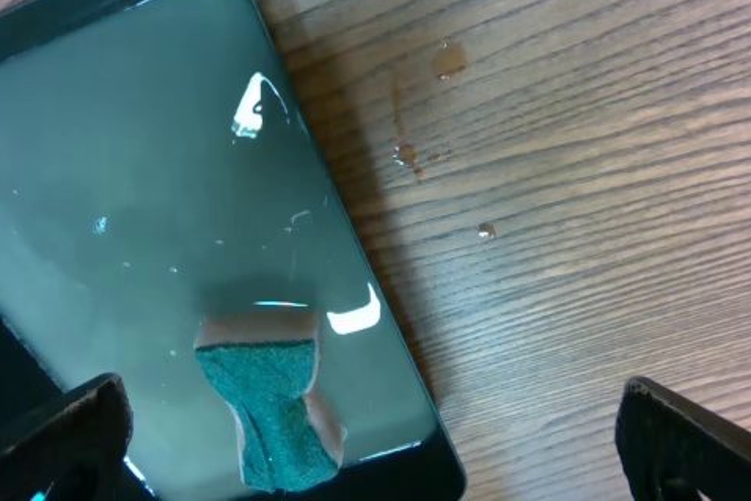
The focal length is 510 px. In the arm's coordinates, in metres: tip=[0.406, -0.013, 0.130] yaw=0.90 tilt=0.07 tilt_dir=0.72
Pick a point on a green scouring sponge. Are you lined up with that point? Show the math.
Green scouring sponge: pixel (255, 349)
Where the gripper would land: (351, 163)
Error right in the image ~ -0.043 m
Error up in the image ~ -0.073 m
Image right, in the arm's axes = (cos(yaw), sin(yaw)) = (cos(0.90), sin(0.90)) = (0.622, 0.783)
Image up, in the arm's axes = (-sin(yaw), cos(yaw)) = (-0.783, 0.622)
Move = error right * image right + error up * image up = -0.043 * (0.622, 0.783) + (-0.073) * (-0.783, 0.622) = (0.030, -0.079) m
Target = tip + move = (0.406, -0.013) + (0.030, -0.079) = (0.436, -0.092) m
Distance to move = sqrt(0.030**2 + (-0.079)**2) = 0.085 m
Lined up (within 0.02 m)? 0.085 >= 0.02, so no
